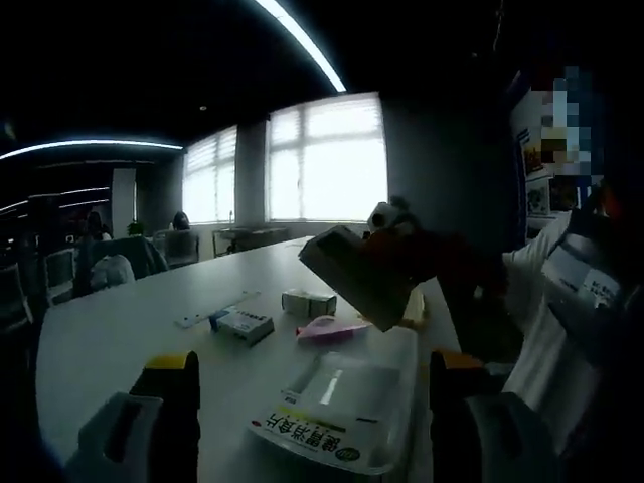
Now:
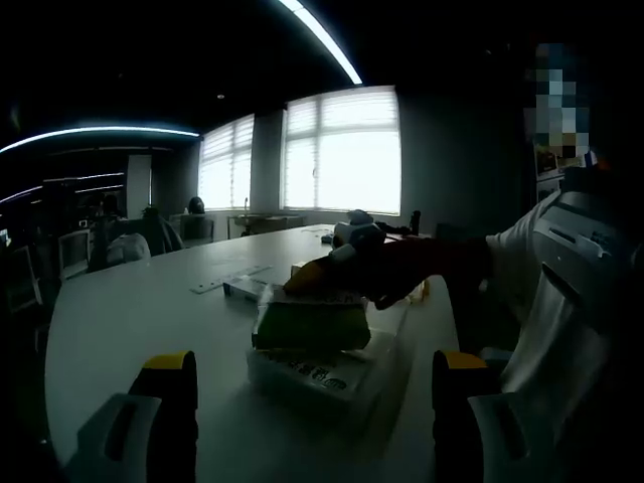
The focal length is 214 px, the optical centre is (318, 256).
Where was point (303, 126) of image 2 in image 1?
[287, 136]
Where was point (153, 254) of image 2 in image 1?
[137, 276]
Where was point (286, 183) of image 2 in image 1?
[271, 195]
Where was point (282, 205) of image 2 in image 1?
[267, 218]
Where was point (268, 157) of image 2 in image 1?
[252, 169]
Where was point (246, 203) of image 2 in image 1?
[230, 217]
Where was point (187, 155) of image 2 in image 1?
[171, 168]
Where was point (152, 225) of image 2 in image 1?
[135, 246]
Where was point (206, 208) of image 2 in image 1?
[191, 223]
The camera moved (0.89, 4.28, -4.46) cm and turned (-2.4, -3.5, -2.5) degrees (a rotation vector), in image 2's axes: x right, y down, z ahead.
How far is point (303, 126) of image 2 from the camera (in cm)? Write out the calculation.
Same point in image 1: (287, 136)
Lens distortion: too large to triangulate
Depth by eye ≈ 281.0 cm
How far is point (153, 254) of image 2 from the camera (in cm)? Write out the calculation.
Same point in image 1: (137, 276)
Lens distortion: too large to triangulate
Depth by eye ≈ 100.8 cm
